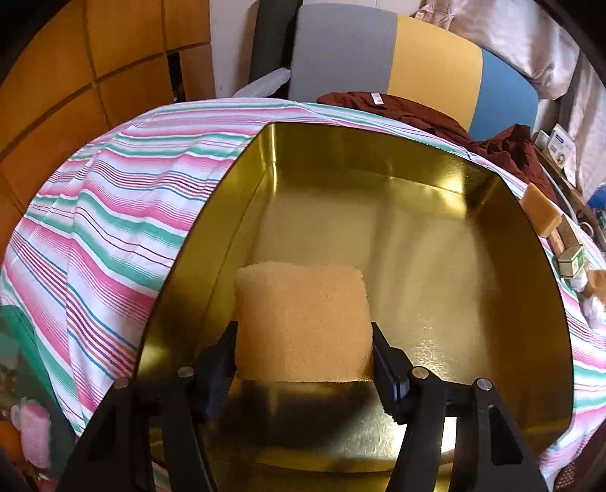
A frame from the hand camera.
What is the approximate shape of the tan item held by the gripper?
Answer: Roughly rectangular
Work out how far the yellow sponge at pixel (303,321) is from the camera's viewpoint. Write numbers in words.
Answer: Ten centimetres
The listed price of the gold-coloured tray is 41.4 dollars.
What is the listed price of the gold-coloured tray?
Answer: 41.4 dollars
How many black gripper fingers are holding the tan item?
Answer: Two
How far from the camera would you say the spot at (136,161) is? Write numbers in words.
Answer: Twenty-six centimetres
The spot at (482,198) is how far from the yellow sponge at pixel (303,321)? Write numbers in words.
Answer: Twenty-seven centimetres
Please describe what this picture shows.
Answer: A black gripper holds a tan, sponge-like block over a shiny gold-coloured tray on a table covered with a striped cloth, with a grey, yellow and blue chair back behind it.
